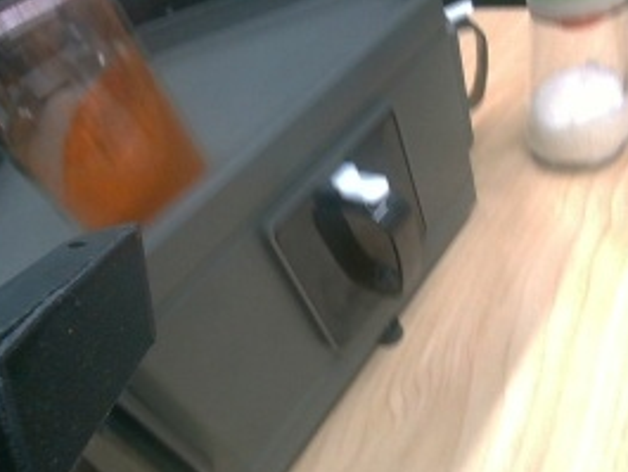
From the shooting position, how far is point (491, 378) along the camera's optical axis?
18.5 centimetres

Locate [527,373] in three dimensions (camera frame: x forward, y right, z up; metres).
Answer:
(0.182, 0.078, -0.050)

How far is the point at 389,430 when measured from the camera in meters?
0.187

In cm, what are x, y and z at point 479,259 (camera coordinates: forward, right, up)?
(21.8, 7.2, -1.0)

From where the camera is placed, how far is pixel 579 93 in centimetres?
22.2

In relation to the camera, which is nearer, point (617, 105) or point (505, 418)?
point (505, 418)

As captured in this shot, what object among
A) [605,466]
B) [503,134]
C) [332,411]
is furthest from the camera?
[503,134]

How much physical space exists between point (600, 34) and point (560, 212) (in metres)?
0.077

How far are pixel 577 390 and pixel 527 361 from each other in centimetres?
1.9

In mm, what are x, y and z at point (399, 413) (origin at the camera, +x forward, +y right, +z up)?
(190, 32, -66)

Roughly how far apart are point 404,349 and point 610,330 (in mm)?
78

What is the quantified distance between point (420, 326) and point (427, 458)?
0.169 feet

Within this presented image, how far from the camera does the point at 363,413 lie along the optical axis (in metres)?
0.195

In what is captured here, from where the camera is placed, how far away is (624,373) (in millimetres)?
173

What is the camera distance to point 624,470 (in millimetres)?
156

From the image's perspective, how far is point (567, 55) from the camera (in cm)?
21.7

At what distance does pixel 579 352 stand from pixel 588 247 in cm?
4.8

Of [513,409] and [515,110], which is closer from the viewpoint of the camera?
[513,409]

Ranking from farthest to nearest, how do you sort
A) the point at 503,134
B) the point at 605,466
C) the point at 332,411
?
the point at 503,134, the point at 332,411, the point at 605,466

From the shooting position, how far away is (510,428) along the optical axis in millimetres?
173

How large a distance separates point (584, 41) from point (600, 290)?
106mm

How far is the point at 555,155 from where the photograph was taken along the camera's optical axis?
238 mm
